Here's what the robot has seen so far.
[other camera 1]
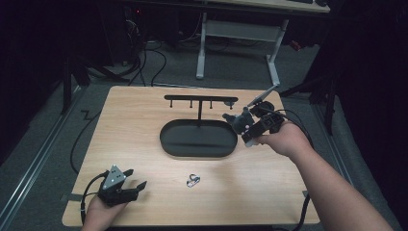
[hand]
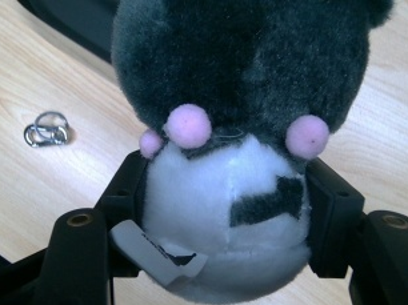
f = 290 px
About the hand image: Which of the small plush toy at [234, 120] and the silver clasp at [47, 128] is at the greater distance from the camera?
The silver clasp
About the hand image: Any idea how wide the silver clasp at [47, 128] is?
0.045 m
